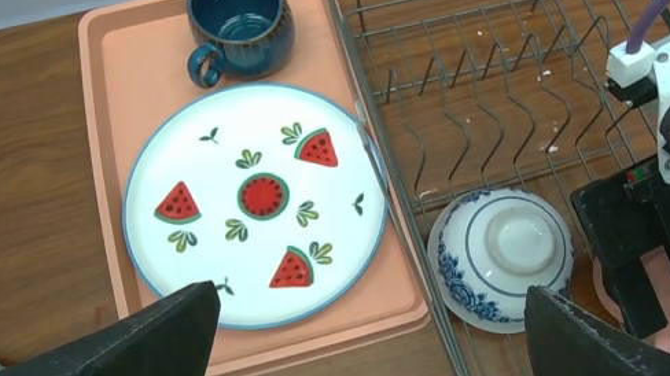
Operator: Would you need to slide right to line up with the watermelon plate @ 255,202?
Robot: no
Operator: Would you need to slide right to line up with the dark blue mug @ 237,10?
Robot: no
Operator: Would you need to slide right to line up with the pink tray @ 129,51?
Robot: no
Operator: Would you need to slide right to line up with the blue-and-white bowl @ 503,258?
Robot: yes
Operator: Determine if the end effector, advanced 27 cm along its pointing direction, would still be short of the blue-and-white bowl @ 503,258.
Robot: no
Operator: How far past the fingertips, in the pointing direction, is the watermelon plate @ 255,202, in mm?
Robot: around 211 mm
